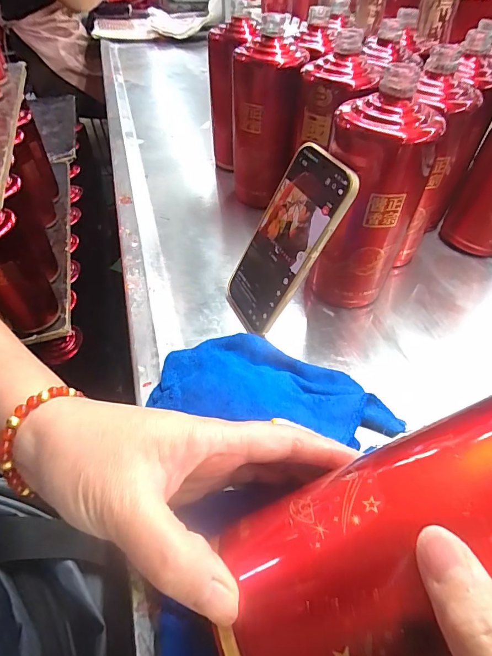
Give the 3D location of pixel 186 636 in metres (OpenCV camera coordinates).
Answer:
(-0.029, 0.150, 0.189)

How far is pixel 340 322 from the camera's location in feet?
1.247

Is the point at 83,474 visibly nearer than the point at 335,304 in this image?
Yes

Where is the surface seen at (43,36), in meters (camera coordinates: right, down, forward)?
(-0.623, -0.896, 1.202)

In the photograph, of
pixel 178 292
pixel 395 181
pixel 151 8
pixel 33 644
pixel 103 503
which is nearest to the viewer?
pixel 103 503

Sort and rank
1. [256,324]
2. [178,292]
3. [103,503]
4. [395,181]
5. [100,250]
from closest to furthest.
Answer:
1. [103,503]
2. [395,181]
3. [256,324]
4. [178,292]
5. [100,250]

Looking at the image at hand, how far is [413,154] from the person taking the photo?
292 mm

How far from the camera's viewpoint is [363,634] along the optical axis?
0.438ft

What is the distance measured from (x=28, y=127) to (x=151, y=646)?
0.805m

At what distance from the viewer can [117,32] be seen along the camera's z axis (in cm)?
119.5

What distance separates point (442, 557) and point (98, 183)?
50.60 inches

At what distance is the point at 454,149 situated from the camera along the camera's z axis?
0.339 m

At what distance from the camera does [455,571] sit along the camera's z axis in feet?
0.412

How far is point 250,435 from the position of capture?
19.5cm

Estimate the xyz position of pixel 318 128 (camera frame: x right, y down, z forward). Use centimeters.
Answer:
(7.2, -19.8, 38.8)

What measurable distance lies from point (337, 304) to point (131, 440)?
27.1cm

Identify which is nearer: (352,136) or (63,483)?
(63,483)

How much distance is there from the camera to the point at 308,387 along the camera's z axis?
12.20 inches

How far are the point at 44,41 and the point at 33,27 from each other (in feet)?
0.167

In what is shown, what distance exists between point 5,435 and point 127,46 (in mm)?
1224

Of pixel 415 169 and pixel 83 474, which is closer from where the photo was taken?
pixel 83 474

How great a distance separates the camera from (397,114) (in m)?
0.278

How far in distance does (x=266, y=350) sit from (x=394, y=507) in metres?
0.193
